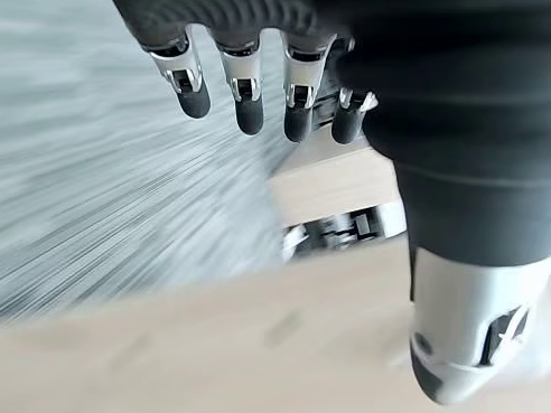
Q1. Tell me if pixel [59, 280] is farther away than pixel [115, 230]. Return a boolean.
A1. false

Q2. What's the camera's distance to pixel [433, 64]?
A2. approx. 53 millimetres

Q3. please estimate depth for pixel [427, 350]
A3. approx. 87 millimetres

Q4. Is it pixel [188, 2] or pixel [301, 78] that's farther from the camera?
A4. pixel [301, 78]

